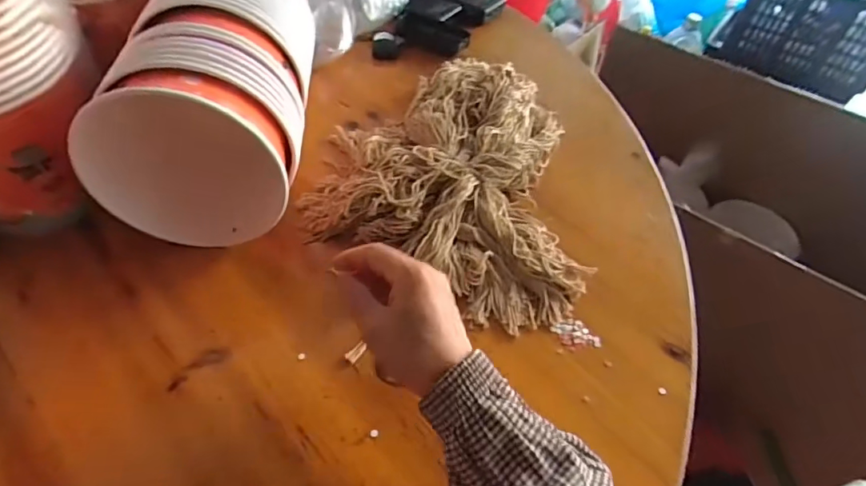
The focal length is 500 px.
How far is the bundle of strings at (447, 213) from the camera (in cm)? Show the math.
Edges: (331, 137), (594, 271)
Real size ≈ 30.9 cm
Size in the image = sqrt((594 - 331)^2 + (271 - 137)^2) = 295 px
Depth = focal length * real size / size in the image = 500 * 30.9 / 295 = 52.4 cm
